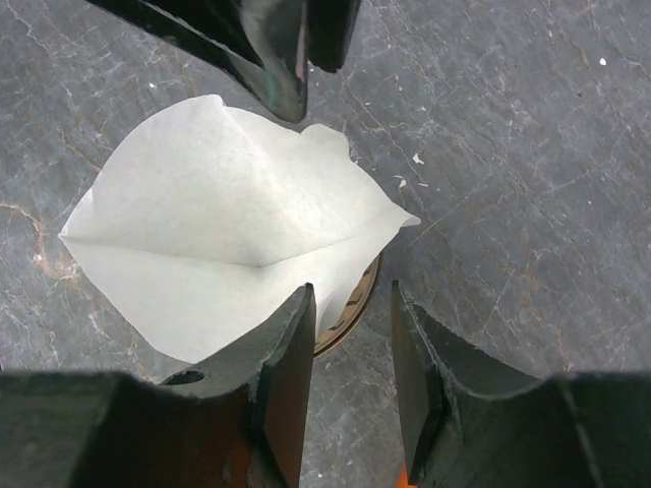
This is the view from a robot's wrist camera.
<question>Is the surface at (571, 350) less than 500 mm from the camera?</question>
<answer>yes</answer>
<question>Range to the surface at (364, 430)?</question>
<answer>approximately 331 mm</answer>
<question>I'd like the distance from the camera to the surface at (11, 330).</question>
<answer>approximately 339 mm</answer>
<question>Of the surface at (109, 425) and the surface at (575, 53), which is a longer way from the camera?</question>
<answer>the surface at (575, 53)</answer>
<question>what is distance between the surface at (528, 350) and the surface at (420, 56)</question>
<answer>approximately 266 mm</answer>
<question>Quick one: depth of the surface at (420, 56)?</question>
<answer>approximately 381 mm</answer>
<question>How far is the surface at (528, 350) from me, looking through this camera?</question>
<answer>approximately 343 mm</answer>
<question>Estimate the distance that separates the surface at (364, 430) and the surface at (575, 53).</question>
<answer>approximately 378 mm</answer>
